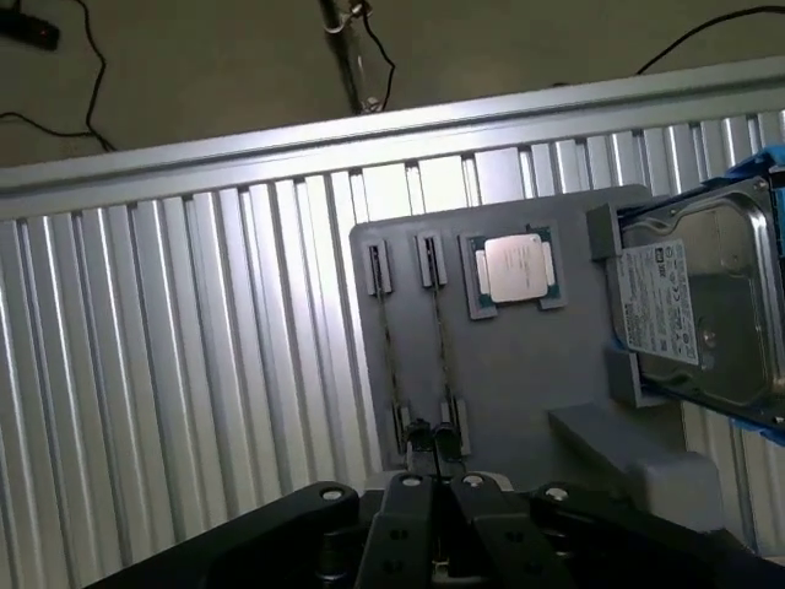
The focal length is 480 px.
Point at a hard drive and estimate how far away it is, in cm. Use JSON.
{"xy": [696, 279], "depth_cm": 22.3}
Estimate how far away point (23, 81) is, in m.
1.21
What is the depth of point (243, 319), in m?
0.34
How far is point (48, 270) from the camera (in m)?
0.34
